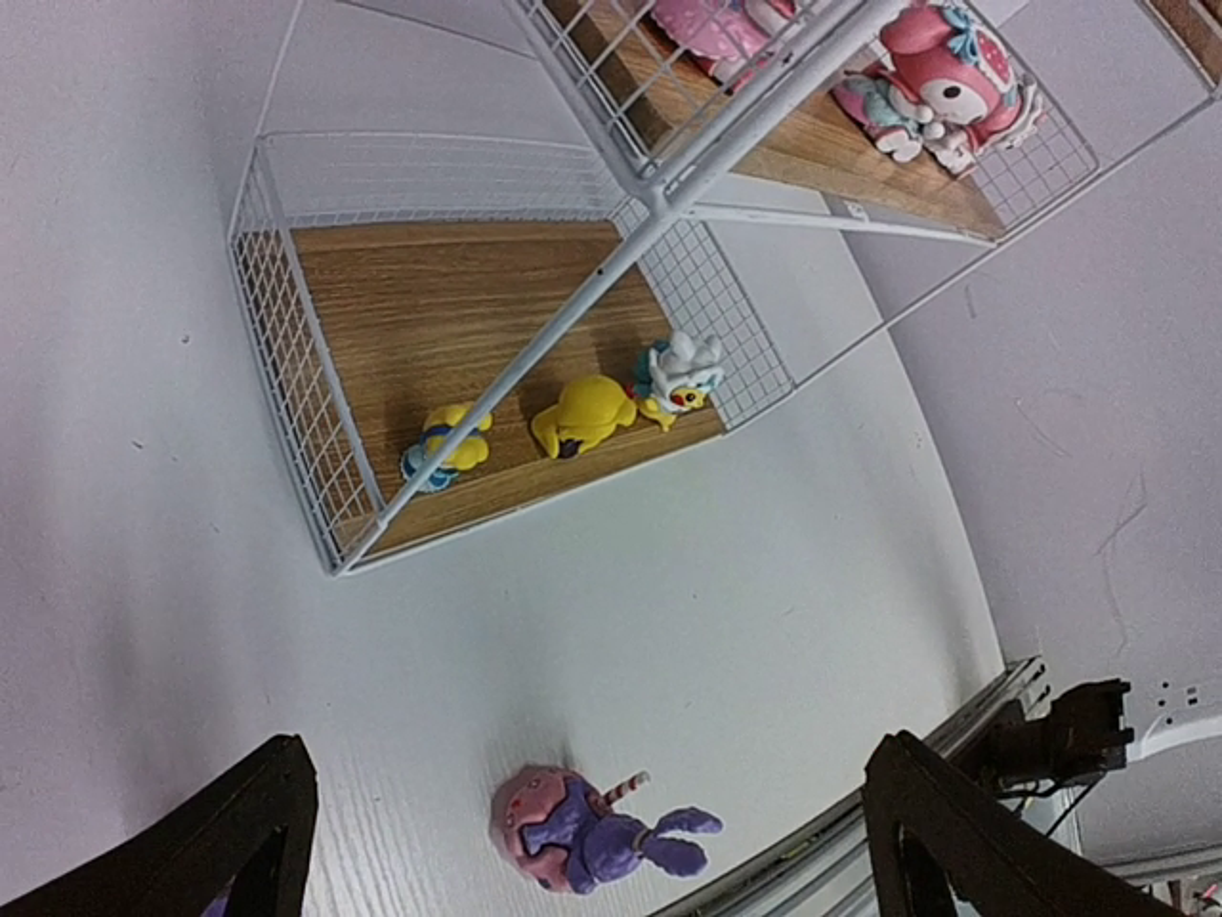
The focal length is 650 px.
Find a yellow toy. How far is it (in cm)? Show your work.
Position in the image: (596, 405)
Opposite edges: (539, 441), (622, 390)
Size in pixels = sqrt((622 - 539)**2 + (441 - 390)**2) = 97 px
Physical size ~ 5.4 cm
Distance = focal length * physical size / size in pixels = 650 * 5.4 / 97 = 36.2 cm
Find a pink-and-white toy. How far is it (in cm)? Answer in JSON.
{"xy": [951, 100], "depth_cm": 15.8}
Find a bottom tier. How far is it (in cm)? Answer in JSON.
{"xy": [426, 306], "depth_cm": 35.8}
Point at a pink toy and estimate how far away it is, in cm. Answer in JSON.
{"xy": [722, 33], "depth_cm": 11.4}
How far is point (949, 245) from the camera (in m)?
0.743
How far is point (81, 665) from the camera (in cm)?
19.7
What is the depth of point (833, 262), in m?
0.755
